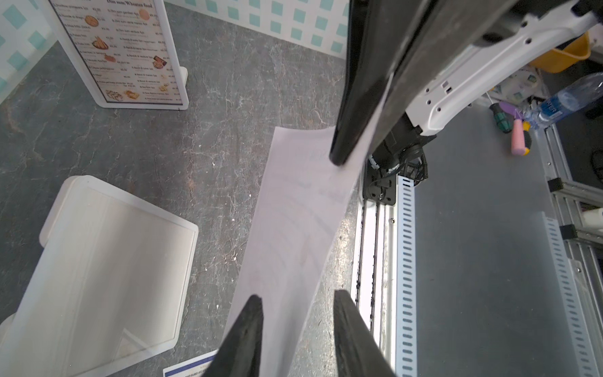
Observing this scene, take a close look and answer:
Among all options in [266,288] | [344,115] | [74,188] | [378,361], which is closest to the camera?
[378,361]

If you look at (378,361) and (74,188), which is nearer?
(378,361)

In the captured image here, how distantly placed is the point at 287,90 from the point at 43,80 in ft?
1.60

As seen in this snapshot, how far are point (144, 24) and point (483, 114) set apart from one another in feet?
2.67

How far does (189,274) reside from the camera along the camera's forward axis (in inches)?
14.74

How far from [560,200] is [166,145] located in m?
0.94

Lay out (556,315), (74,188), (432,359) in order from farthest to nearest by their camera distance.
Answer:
(556,315) → (432,359) → (74,188)

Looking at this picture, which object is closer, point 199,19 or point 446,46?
point 446,46

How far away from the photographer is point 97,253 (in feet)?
0.69

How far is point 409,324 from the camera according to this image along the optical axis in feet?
1.38

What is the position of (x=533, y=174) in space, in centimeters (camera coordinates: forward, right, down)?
(60.4, 60.2, -3.5)

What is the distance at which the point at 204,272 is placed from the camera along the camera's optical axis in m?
0.38

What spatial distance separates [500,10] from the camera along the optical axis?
0.07 m

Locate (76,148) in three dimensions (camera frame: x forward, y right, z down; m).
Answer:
(0.402, -0.411, -0.069)

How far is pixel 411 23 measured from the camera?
0.07 m

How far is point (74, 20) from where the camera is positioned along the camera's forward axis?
325mm

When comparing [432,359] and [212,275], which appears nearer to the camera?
[212,275]

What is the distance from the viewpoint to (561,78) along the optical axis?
74.8cm

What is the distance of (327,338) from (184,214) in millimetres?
315

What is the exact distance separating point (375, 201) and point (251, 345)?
0.44m

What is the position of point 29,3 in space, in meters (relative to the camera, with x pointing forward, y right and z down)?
(0.440, -0.558, -0.354)

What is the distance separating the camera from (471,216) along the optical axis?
52.2cm

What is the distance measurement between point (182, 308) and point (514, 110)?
0.91m
